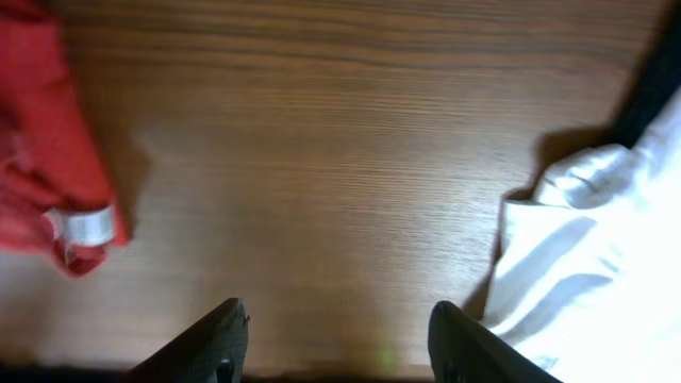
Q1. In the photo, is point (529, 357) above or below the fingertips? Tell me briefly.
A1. In the photo, point (529, 357) is below the fingertips.

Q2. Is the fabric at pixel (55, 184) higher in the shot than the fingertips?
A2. Yes.

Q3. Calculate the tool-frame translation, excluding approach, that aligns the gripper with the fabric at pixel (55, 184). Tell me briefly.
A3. It's 20.0 cm to the left and 2.6 cm down.

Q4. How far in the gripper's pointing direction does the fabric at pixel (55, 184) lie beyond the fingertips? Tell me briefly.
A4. 14.9 cm from the fingertips.

